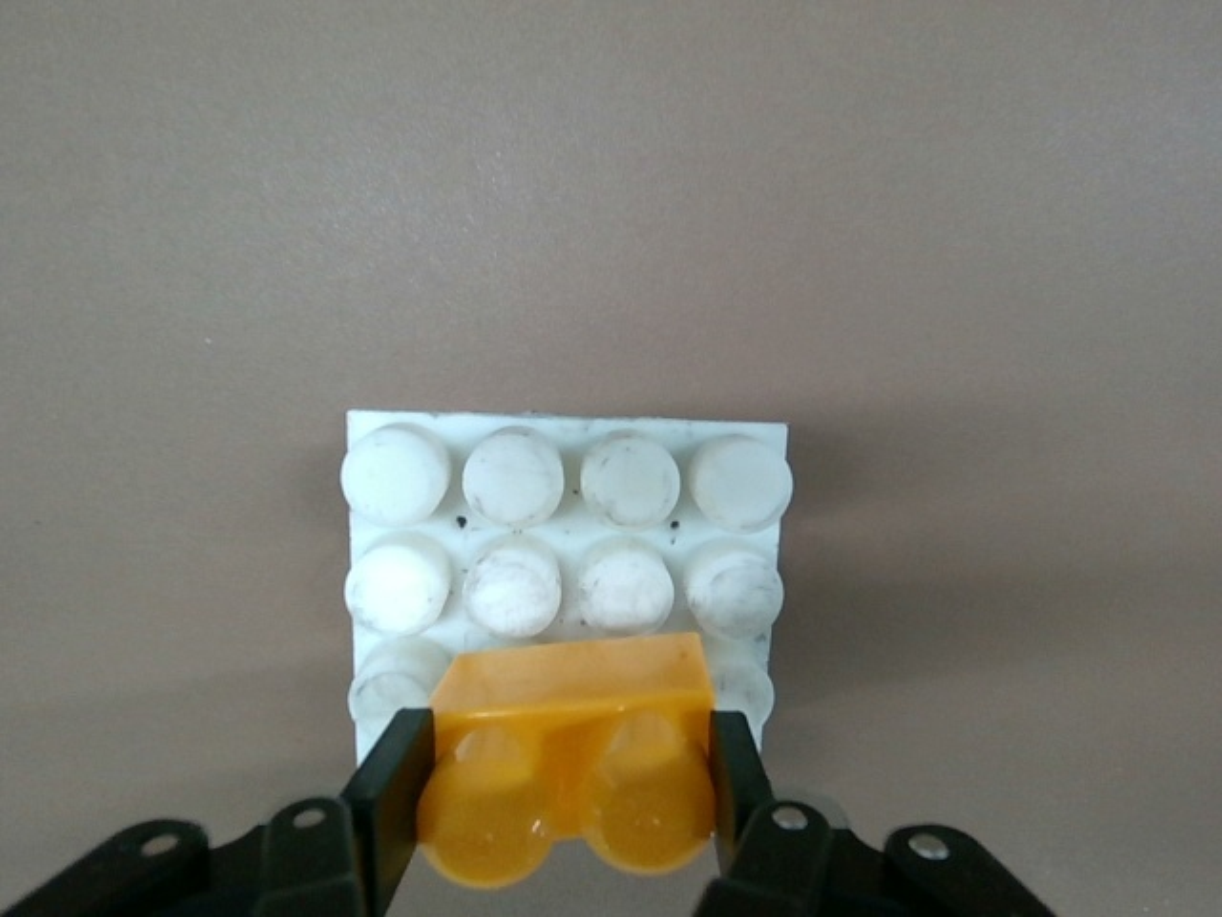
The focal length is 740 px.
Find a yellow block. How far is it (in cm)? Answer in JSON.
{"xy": [566, 740], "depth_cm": 15.2}
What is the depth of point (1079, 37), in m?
0.211
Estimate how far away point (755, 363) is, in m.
0.221
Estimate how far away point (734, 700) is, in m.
0.218
